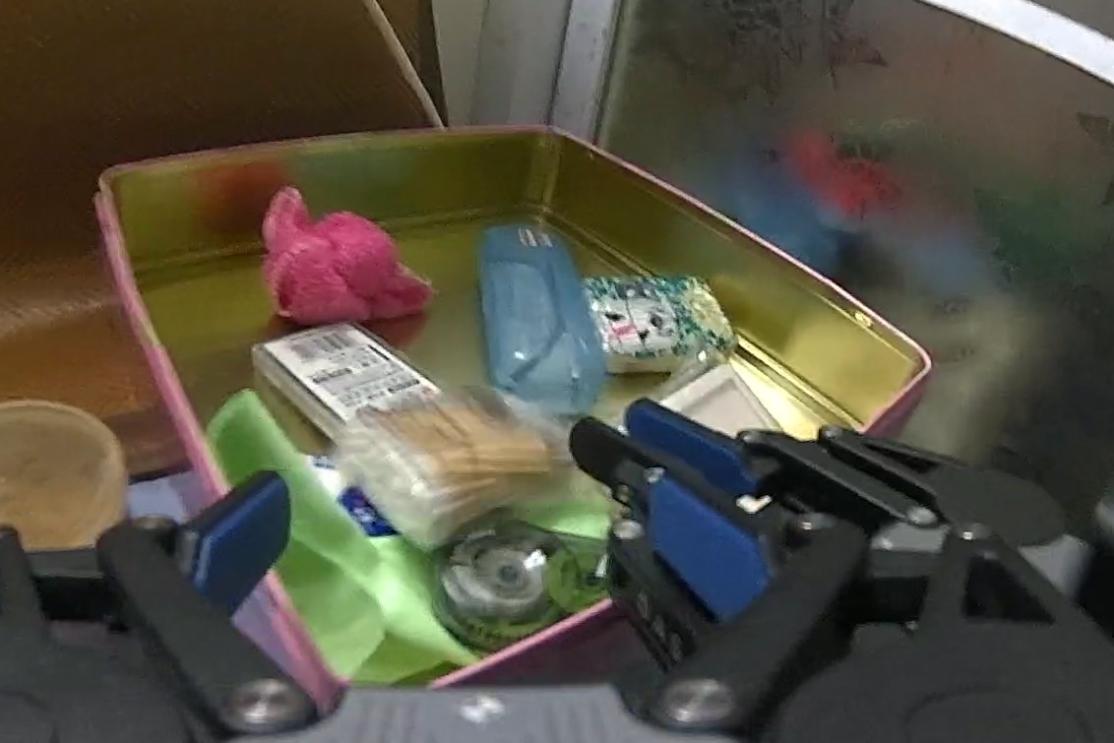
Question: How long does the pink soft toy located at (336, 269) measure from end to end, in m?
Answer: 0.086m

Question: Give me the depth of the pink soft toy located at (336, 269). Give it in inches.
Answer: 13.1in

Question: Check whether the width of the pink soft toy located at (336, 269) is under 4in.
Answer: Yes

